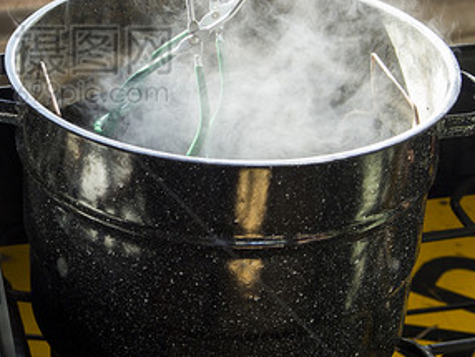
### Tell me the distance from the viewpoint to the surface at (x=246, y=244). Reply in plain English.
Measured from the camera, the surface at (x=246, y=244) is 1108 millimetres away.

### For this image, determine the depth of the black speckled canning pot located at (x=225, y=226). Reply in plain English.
The black speckled canning pot located at (x=225, y=226) has a depth from the camera of 1105 millimetres.

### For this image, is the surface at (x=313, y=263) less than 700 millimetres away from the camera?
no

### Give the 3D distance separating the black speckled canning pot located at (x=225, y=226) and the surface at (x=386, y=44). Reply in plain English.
The direct distance between the black speckled canning pot located at (x=225, y=226) and the surface at (x=386, y=44) works out to 301 millimetres.

